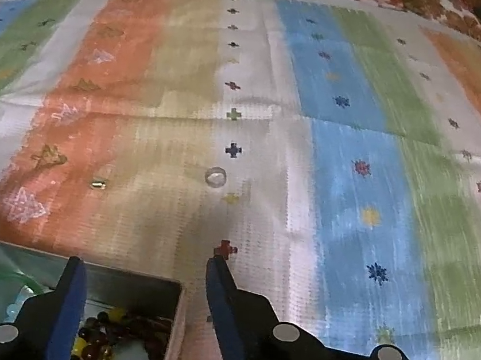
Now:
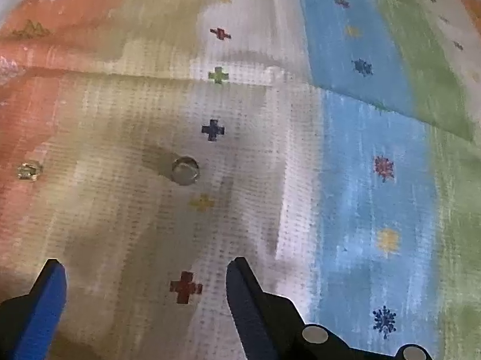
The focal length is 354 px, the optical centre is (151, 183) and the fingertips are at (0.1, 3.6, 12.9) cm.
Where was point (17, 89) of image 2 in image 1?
[81, 127]
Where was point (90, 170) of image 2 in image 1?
[146, 181]
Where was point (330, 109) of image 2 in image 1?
[316, 131]
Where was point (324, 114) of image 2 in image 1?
[312, 134]
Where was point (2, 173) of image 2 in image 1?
[75, 186]
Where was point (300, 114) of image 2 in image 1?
[295, 136]
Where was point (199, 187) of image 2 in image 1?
[227, 188]
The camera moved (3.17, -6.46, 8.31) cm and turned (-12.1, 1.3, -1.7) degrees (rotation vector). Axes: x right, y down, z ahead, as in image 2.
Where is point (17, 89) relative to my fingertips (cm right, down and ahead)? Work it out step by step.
In image 1: (81, 127)
Lens distortion: too large to triangulate
Depth ≈ 28.5 cm
Right of the camera ≈ -11.7 cm
Down from the camera ≈ -8.2 cm
From the fingertips = (right, down, depth) - fingertips = (-11.7, -8.2, 28.5) - (0.1, 3.6, 12.9) = (-11.8, -11.8, 15.6) cm
Between the fingers? no
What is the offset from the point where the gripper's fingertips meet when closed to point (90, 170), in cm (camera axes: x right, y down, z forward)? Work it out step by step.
In image 1: (146, 181)
Lens distortion: small
Without the rotation = (146, 181) rotated by (12.1, -1.3, 1.7) degrees = (139, 105)
Shift in y = 105 - 170 = -65 px
Pixels from centre = 105 - 183 = -78 px
Depth = (focal length · move down - pixels from centre · move ahead) / shift = (354 · (-6.46) - (-78) · 8.31) / (-65) = (-2286.84 - (-648.18)) / (-65) = -1638.66 / (-65) = 25.2 cm
Right of the camera = (x - centre x) · depth / focal length = (90 - 151) · 25.2 / 354 = -4.3 cm
Down from the camera = (y - centre y) · depth / focal length = (170 - 183) · 25.2 / 354 = -0.9 cm
From the fingertips = (right, down, depth) - fingertips = (-4.3, -0.9, 25.2) - (0.1, 3.6, 12.9) = (-4.4, -4.5, 12.3) cm
Between the fingers? no
